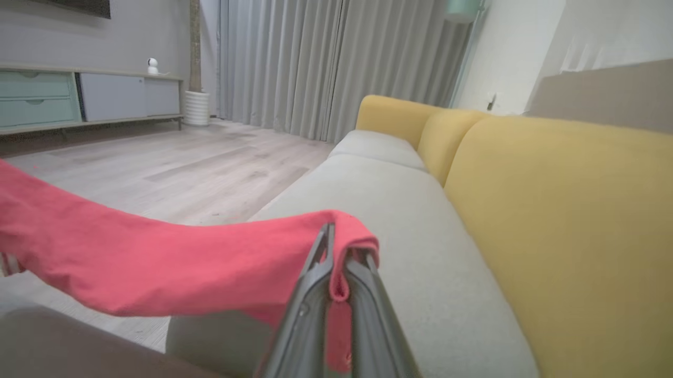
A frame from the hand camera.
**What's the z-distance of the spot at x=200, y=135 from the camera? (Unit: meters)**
2.54 m

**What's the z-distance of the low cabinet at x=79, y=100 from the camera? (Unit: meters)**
1.62 m

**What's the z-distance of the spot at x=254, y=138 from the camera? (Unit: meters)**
2.80 m

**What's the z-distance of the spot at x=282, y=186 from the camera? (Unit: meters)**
1.70 m

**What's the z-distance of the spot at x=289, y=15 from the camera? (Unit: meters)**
2.97 m

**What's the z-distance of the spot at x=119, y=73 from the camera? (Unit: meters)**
1.81 m

